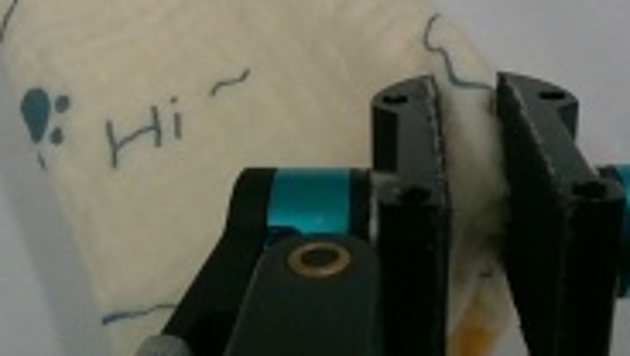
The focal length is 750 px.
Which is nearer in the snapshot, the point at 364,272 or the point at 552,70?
the point at 364,272

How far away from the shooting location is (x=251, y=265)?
0.267ft

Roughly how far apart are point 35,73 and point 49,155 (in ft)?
0.08

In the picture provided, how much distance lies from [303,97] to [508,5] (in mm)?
46

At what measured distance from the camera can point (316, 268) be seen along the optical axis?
7.0cm

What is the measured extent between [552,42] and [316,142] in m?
0.05

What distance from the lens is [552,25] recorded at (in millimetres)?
141

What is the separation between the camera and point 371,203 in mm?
84

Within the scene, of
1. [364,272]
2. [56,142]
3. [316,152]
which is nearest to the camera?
[364,272]

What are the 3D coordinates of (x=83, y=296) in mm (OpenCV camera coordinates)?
(-40, 20, 138)

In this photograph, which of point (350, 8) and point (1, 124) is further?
point (1, 124)

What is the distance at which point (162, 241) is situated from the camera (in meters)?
0.13

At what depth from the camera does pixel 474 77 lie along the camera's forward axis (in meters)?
0.12

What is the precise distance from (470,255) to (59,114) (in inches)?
3.82

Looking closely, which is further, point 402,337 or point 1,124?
point 1,124

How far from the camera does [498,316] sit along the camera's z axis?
10.1 centimetres

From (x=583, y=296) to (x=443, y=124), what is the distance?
4.2cm

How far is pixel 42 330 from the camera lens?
144 mm

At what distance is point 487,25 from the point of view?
145 millimetres

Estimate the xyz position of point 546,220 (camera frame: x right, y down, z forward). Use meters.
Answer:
(0.026, 0.005, 0.081)

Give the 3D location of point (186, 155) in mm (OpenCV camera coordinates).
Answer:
(-23, -4, 141)

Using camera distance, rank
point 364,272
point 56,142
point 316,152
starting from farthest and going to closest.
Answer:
point 56,142
point 316,152
point 364,272

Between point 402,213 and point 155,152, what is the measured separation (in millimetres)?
79
